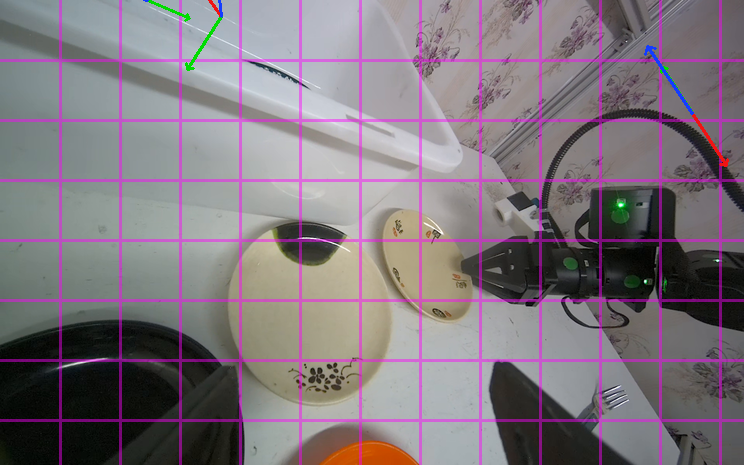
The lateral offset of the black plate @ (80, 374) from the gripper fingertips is 15 centimeters left.
